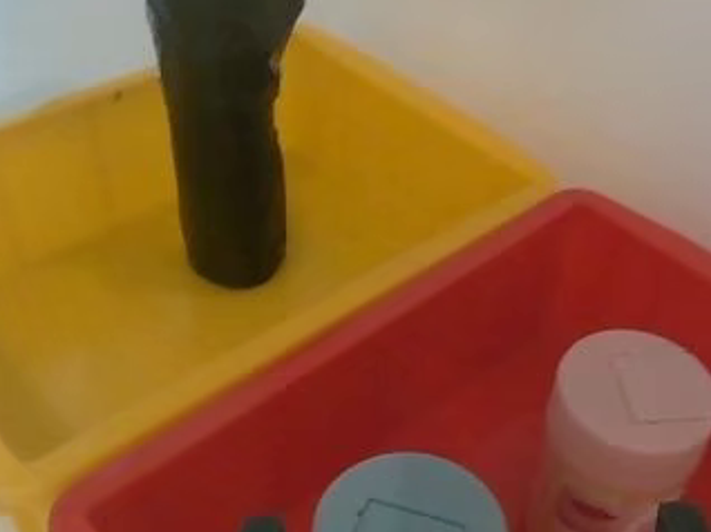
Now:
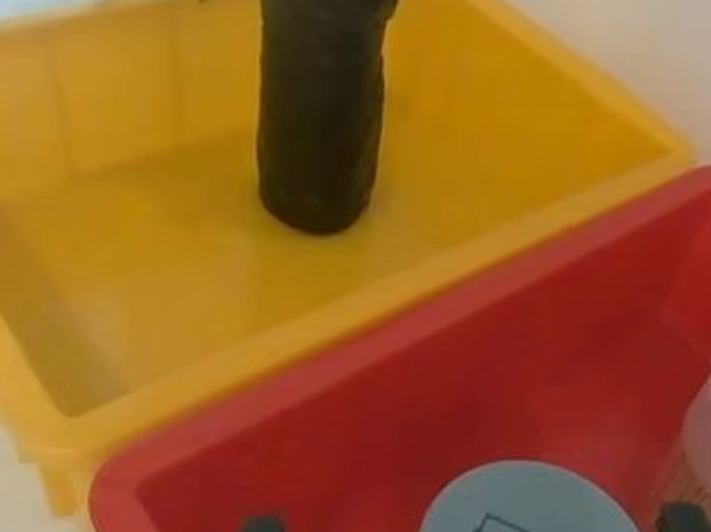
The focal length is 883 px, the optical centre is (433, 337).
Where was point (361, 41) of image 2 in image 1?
[253, 120]
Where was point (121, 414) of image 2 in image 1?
[72, 456]
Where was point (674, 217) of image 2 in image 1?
[540, 238]
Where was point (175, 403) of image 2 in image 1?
[116, 442]
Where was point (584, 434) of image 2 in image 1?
[488, 434]
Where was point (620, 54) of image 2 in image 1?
[498, 98]
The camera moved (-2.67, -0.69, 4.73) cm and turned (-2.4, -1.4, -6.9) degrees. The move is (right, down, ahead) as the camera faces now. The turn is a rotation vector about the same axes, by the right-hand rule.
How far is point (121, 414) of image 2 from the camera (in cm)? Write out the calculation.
In image 1: (72, 456)
Lens distortion: small
Without the rotation = (72, 456) rotated by (2.4, 1.4, 6.9) degrees = (89, 375)
Parallax in y = 375 - 414 = -39 px
Pixels from centre = 375 - 337 = 38 px
Depth = (focal length · move down - pixels from centre · move ahead) / parallax = (883 · (-0.69) - 38 · 4.73) / (-39) = (-609.27 - 179.74) / (-39) = -789.01 / (-39) = 20.2 cm
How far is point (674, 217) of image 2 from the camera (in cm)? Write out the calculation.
In image 1: (540, 238)
Lens distortion: small
Without the rotation = (540, 238) rotated by (2.4, 1.4, 6.9) degrees = (576, 215)
Parallax in x = 576 - 674 = -98 px
Pixels from centre = 576 - 433 = 143 px
Depth = (focal length · move right - pixels from centre · move ahead) / parallax = (883 · (-2.67) - 143 · 4.73) / (-98) = (-2357.61 - 676.39) / (-98) = -3034 / (-98) = 31.0 cm
